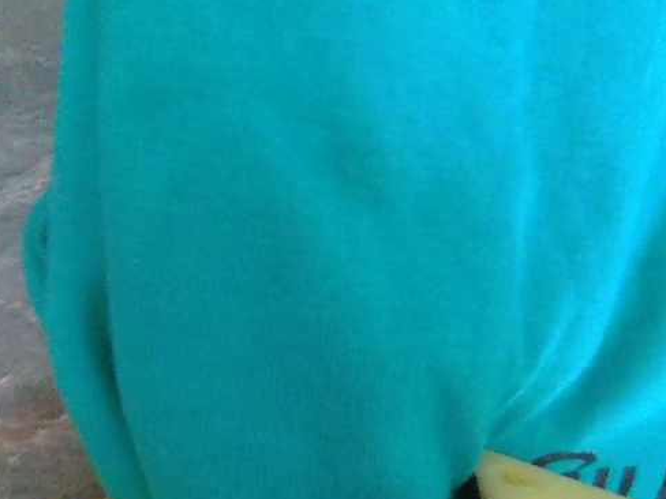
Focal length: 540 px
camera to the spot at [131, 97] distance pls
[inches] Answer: 3.0 in
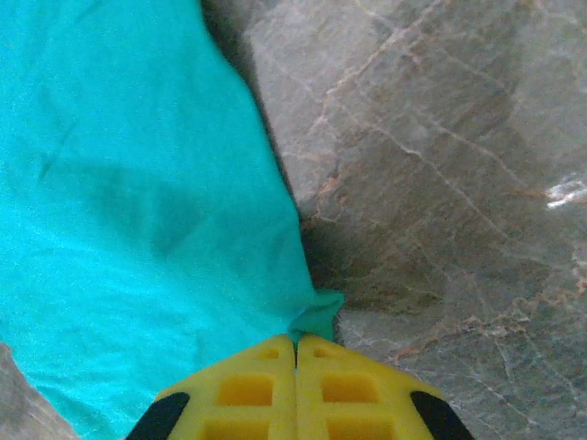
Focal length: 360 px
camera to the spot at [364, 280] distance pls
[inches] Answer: 3.7 in
